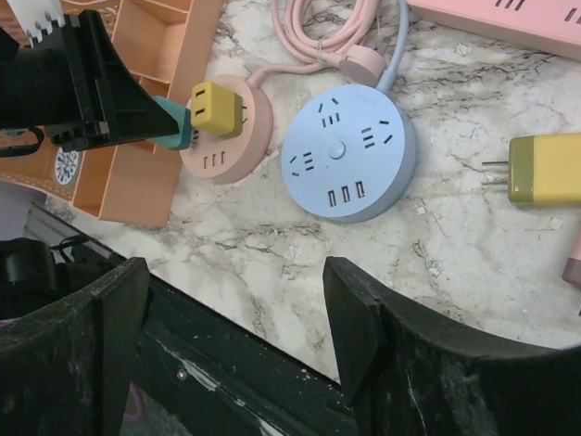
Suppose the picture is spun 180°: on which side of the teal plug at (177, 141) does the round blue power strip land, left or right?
left
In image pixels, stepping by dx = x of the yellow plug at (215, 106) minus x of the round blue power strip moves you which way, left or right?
left
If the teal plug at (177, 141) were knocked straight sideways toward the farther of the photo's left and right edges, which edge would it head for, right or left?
right
